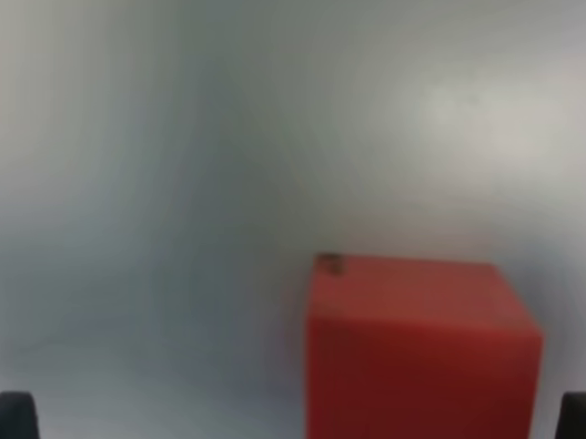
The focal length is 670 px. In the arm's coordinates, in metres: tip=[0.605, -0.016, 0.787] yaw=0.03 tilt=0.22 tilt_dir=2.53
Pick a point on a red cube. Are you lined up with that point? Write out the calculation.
Red cube: at (416, 387)
Spot straight below the gripper: (302, 416)
Gap right in the image ≈ 0.020 m
Gap up in the image ≈ 0.008 m
Image right, in the arm's axes = (cos(yaw), sin(yaw)) = (cos(0.03), sin(0.03)) = (1.000, 0.030)
Image up, in the arm's axes = (-sin(yaw), cos(yaw)) = (-0.030, 1.000)
Move = gap right × image right + gap up × image up = 0.020 × (1.000, 0.030) + 0.008 × (-0.030, 1.000) = (0.020, 0.009) m
Goal = tip + move = (0.605, -0.016) + (0.020, 0.009) = (0.625, -0.007) m
Distance to move = √(0.020² + 0.009²) = 0.022 m
Lined up (within 0.02 m)? 0.022 ≥ 0.02, so no
